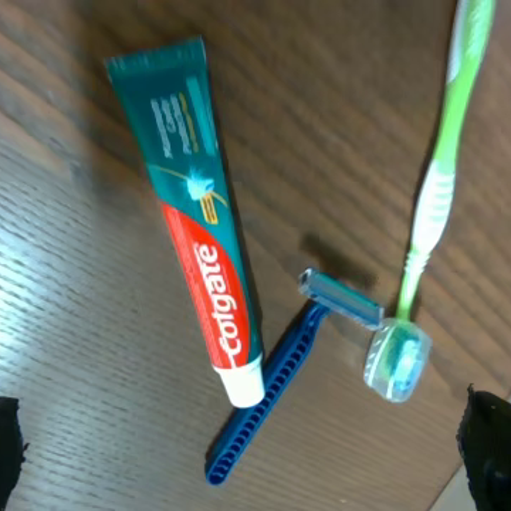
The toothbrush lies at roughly 178 millimeters from the camera.
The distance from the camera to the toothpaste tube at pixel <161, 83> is 159 millimeters.
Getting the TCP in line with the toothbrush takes 94 millimeters to the right and 76 millimeters up.
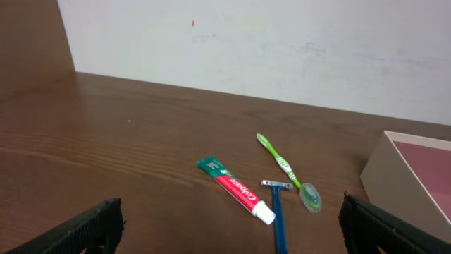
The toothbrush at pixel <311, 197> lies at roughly 309 millimeters from the camera.
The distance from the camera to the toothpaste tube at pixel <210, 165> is 351 millimeters.
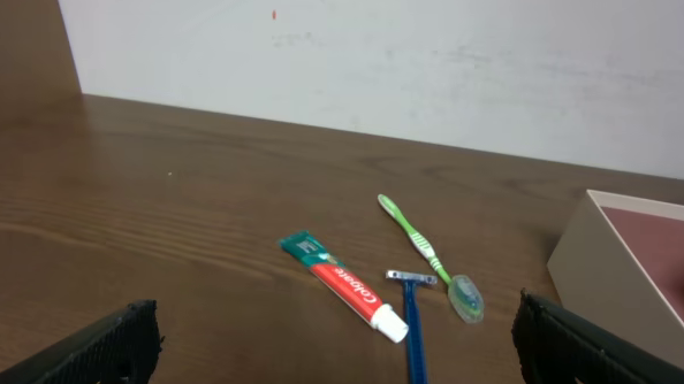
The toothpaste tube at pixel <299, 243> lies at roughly 357 millimeters from the camera.
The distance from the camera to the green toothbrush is 309 millimeters.
